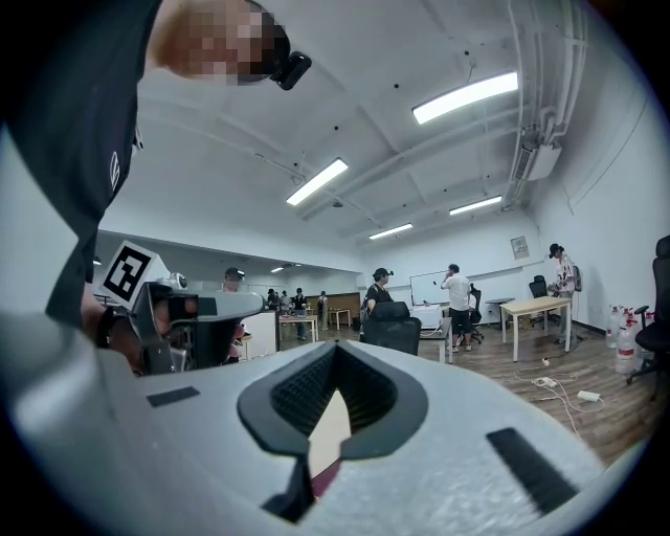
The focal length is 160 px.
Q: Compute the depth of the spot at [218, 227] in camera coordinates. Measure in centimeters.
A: 264.1 cm.
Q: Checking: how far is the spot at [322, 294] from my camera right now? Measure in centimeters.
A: 655.8 cm.
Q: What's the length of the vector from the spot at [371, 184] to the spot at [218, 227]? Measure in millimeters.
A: 3187 mm.
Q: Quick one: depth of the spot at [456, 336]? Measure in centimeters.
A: 252.6 cm.
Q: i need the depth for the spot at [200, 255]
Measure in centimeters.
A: 455.1 cm.
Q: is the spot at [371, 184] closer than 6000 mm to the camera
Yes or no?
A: Yes.
